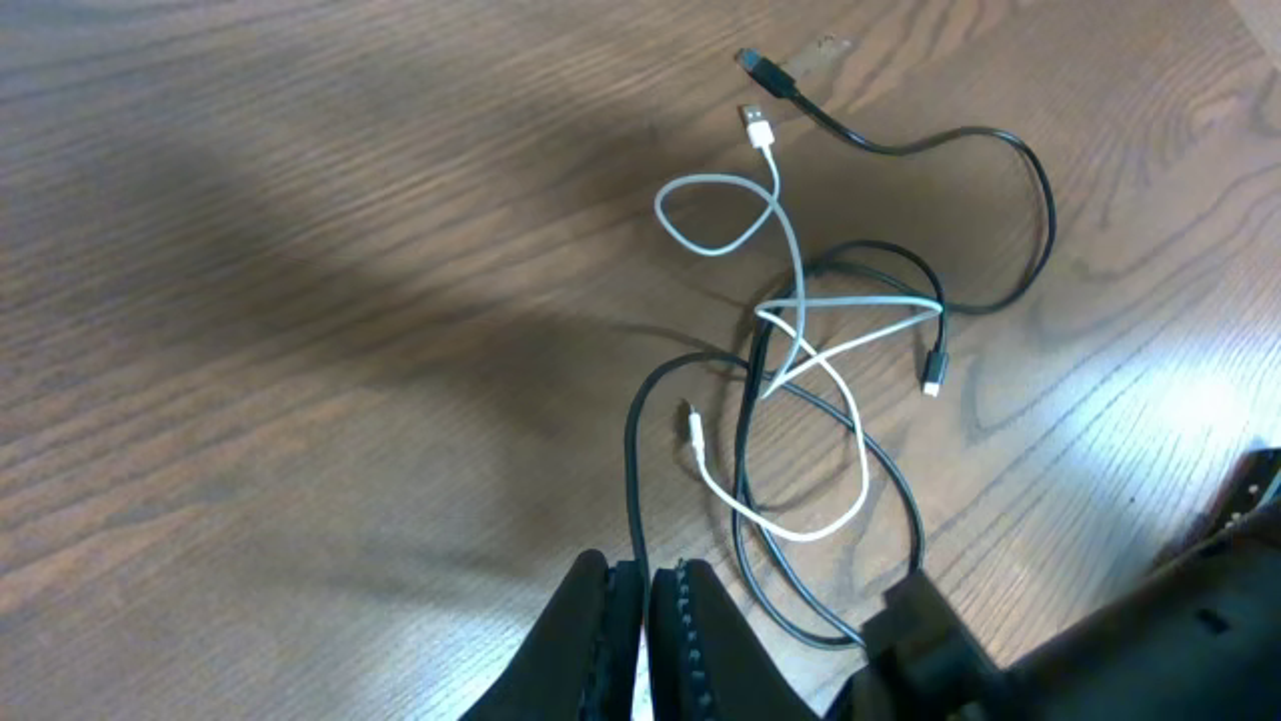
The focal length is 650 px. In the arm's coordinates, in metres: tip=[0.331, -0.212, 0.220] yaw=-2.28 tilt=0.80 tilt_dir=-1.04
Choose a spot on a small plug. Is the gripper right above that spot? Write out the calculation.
Small plug: at (935, 359)
Going straight down, the gripper lands at: (638, 591)
Error right in the picture: about 0.265 m
Error up in the picture: about 0.122 m
Picture right, in the arm's axes = (cos(yaw), sin(yaw)) = (cos(-2.28), sin(-2.28)) = (-0.651, -0.759)
Picture up, in the arm's axes = (-sin(yaw), cos(yaw)) = (0.759, -0.651)
Move = error right * picture right + error up * picture up = 0.265 * (-0.651, -0.759) + 0.122 * (0.759, -0.651) = (-0.080, -0.281) m
Goal = tip + move = (0.331, -0.212) + (-0.080, -0.281) = (0.251, -0.493) m
Distance to move = sqrt((-0.080)^2 + (-0.281)^2) = 0.292 m
Lined up (within 0.02 m)? 0.292 >= 0.02, so no
